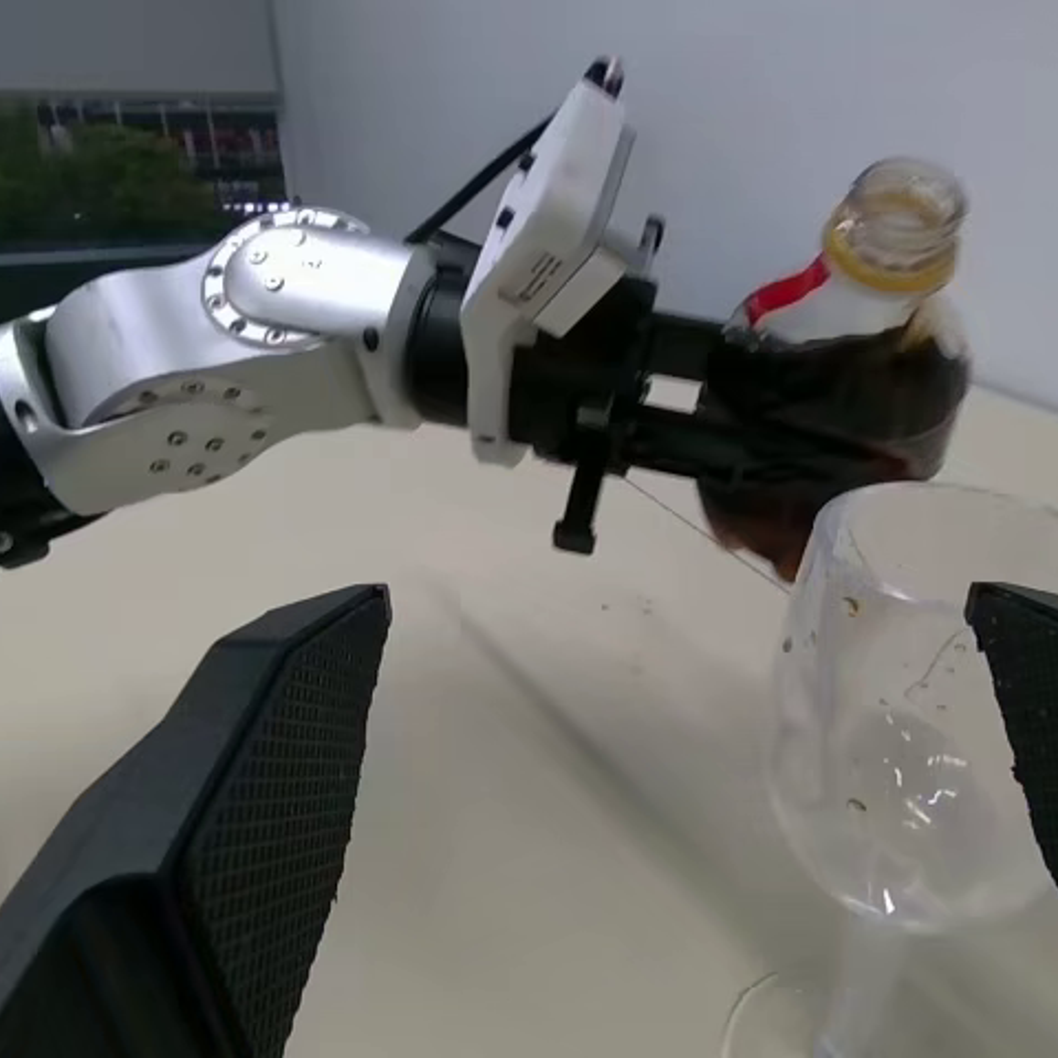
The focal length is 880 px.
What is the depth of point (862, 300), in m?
0.217
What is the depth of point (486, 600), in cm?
45.7
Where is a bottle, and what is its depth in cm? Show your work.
Pixel: (845, 351)
Edges: (761, 289), (942, 455)
Size in the image = sqrt((942 - 761)^2 + (455 - 289)^2) = 246 px
Actual size ≈ 6.9 cm
Depth = focal length * actual size / size in the image = 880 * 6.9 / 246 = 24.7 cm
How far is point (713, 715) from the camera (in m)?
0.382
